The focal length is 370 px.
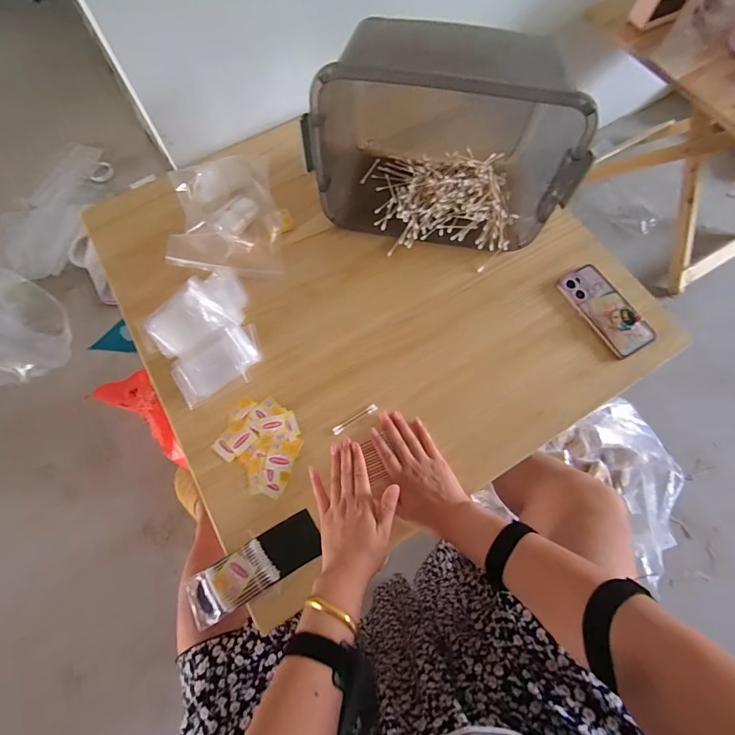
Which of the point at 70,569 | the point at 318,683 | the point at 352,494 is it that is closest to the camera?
the point at 318,683

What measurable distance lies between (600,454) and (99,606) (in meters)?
1.469

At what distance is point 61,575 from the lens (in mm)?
1047

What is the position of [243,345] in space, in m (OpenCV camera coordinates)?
(-0.193, -0.034, 0.579)

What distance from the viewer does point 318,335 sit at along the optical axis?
0.615m

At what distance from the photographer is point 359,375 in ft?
2.018

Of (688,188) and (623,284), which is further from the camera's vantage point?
(688,188)

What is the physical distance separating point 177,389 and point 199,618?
31.3 centimetres

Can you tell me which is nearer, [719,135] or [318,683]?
[318,683]

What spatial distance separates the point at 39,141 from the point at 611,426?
8.868 ft

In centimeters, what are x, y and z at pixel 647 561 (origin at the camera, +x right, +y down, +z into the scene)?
(58.9, 40.7, 78.5)

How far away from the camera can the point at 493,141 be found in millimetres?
744

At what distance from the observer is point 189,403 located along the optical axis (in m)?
0.566

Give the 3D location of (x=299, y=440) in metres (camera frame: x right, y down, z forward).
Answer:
(-0.101, 0.108, 0.556)

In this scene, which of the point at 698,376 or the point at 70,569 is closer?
the point at 70,569

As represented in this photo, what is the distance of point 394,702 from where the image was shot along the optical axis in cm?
47.2

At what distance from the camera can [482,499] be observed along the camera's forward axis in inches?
37.82

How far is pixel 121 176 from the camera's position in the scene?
1.447m

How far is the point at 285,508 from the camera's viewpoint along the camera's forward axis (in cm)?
52.4

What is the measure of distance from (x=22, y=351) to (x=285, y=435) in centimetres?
99.2

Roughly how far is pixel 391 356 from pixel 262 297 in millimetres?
236

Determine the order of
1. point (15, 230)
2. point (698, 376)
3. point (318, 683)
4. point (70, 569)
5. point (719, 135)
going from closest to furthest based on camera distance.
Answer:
point (318, 683)
point (719, 135)
point (70, 569)
point (15, 230)
point (698, 376)

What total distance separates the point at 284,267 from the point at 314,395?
231 millimetres
